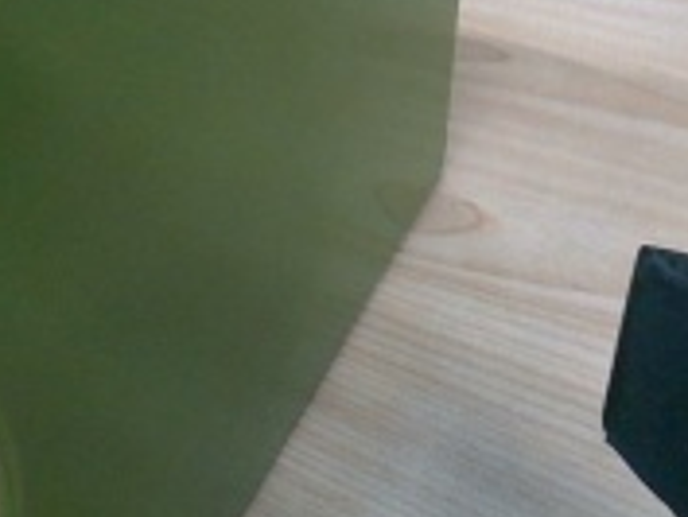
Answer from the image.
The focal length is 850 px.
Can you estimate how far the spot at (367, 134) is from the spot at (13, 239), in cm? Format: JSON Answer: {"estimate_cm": 9}
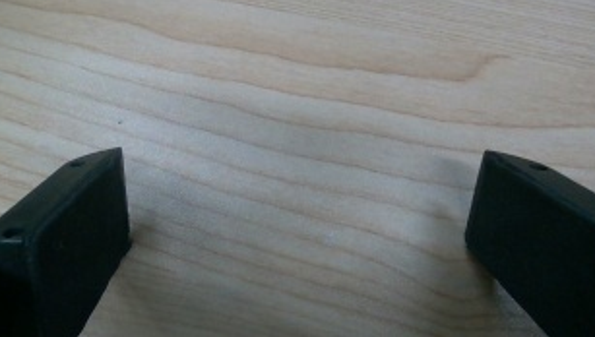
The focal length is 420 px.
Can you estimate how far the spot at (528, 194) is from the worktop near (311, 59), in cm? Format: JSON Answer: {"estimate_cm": 7}
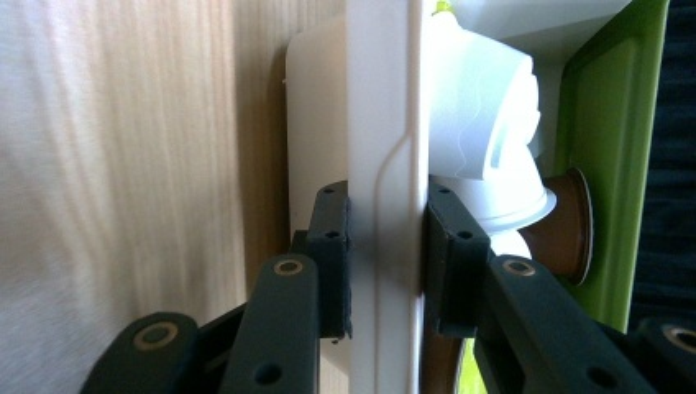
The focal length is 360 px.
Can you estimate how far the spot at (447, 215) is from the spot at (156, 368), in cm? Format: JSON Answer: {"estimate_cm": 6}
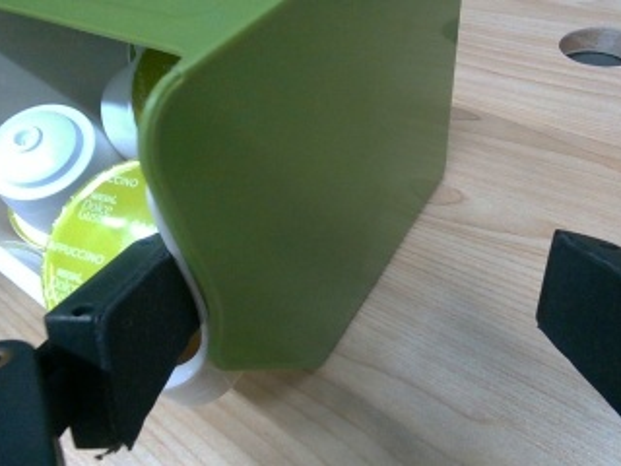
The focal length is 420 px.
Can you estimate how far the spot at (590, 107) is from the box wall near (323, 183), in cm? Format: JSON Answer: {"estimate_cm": 20}
